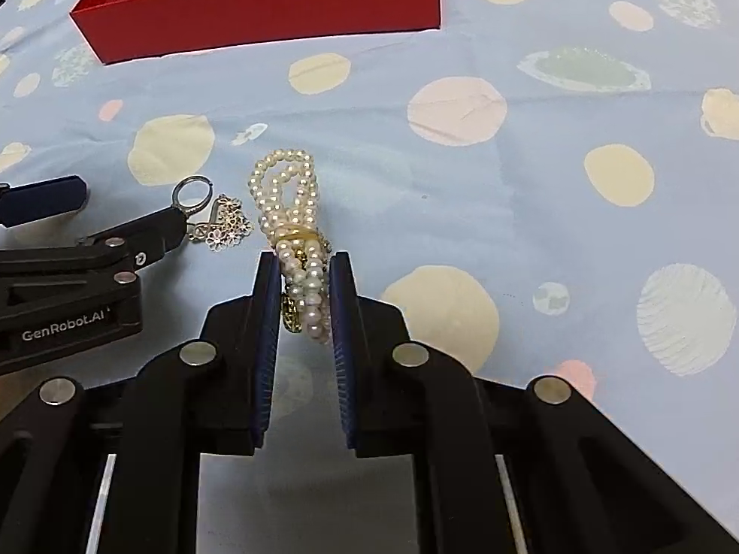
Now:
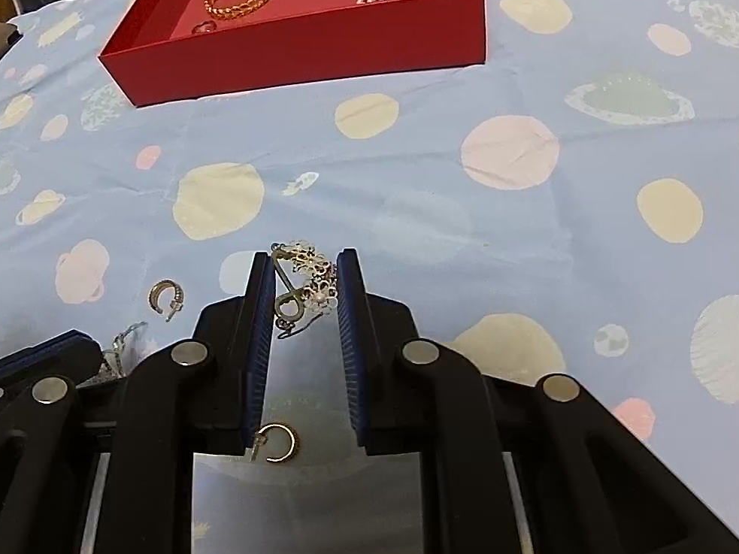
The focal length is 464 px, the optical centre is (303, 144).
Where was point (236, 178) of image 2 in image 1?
[190, 128]
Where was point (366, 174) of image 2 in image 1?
[313, 127]
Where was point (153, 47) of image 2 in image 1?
[122, 4]
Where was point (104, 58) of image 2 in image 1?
[75, 14]
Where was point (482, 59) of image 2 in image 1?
[437, 24]
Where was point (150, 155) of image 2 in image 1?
[113, 107]
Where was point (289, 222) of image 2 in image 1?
[235, 170]
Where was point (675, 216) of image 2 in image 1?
[624, 181]
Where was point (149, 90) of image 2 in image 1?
[118, 47]
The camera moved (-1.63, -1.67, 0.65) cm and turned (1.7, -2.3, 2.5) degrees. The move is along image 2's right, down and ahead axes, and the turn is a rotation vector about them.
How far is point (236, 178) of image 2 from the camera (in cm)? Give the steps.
Same point in image 1: (190, 128)
Lens distortion: small
Without the rotation = (190, 128) rotated by (-1.7, 2.3, -2.5) degrees = (209, 146)
Parallax in y = 146 - 178 = -32 px
Pixels from centre = 146 - 144 = 2 px
Depth = (focal length * move down - pixels from centre * move ahead) / parallax = (464 * (-1.67) - 2 * 0.65) / (-32) = (-774.88 - 1.3) / (-32) = -776.18 / (-32) = 24.3 cm
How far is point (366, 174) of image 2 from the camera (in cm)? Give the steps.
Same point in image 1: (313, 127)
Lens distortion: small
Without the rotation = (313, 127) rotated by (-1.7, 2.3, -2.5) degrees = (331, 140)
Parallax in x = 331 - 366 = -35 px
Pixels from centre = 331 - 303 = 28 px
Depth = (focal length * move right - pixels from centre * move ahead) / parallax = (464 * (-1.63) - 28 * 0.65) / (-35) = (-756.32 - 18.2) / (-35) = -774.52 / (-35) = 22.1 cm
